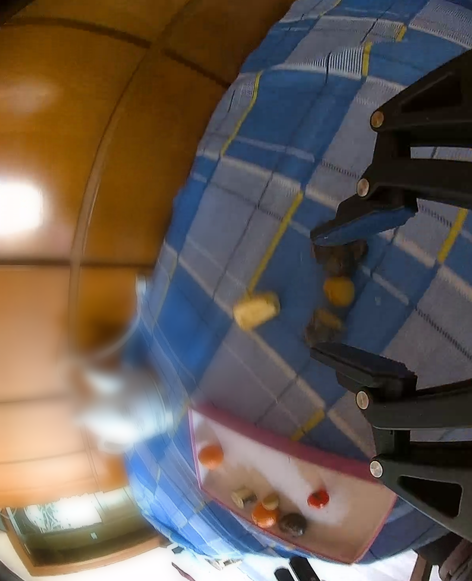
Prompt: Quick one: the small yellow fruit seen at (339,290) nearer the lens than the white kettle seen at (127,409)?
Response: Yes.

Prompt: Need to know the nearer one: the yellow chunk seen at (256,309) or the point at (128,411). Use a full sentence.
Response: In the comparison between the yellow chunk seen at (256,309) and the point at (128,411), the closer to the camera is the yellow chunk seen at (256,309).

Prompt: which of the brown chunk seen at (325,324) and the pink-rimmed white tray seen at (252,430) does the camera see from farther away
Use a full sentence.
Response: Measured from the camera, the farther of the brown chunk seen at (325,324) and the pink-rimmed white tray seen at (252,430) is the pink-rimmed white tray.

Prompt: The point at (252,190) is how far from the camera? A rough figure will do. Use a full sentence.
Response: Measured from the camera, the point at (252,190) is 29 cm away.

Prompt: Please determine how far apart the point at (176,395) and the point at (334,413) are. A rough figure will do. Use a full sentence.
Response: The point at (176,395) and the point at (334,413) are 29 cm apart.

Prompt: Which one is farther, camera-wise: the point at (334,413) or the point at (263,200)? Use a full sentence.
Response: Between the point at (334,413) and the point at (263,200), the one lying at greater depth is the point at (263,200).

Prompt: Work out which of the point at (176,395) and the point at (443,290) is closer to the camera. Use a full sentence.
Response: The nearer to the camera, of the point at (176,395) and the point at (443,290), is the point at (443,290).

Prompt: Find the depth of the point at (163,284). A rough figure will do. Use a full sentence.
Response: The camera is separated from the point at (163,284) by 42 cm.

